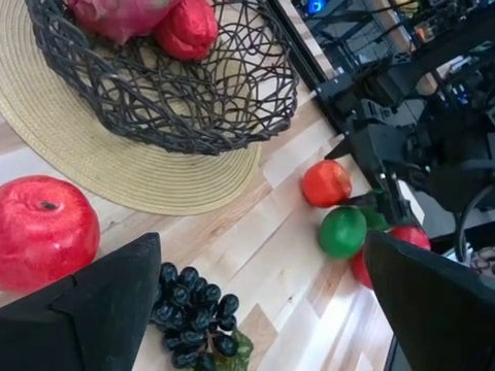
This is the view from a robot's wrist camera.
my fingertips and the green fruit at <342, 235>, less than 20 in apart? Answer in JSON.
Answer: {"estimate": true}
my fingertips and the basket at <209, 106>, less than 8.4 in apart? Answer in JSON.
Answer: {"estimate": false}
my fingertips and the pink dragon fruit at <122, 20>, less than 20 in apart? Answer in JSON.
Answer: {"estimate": true}
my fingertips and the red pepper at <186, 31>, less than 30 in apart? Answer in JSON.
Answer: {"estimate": true}
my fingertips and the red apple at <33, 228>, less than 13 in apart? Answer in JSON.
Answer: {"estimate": true}
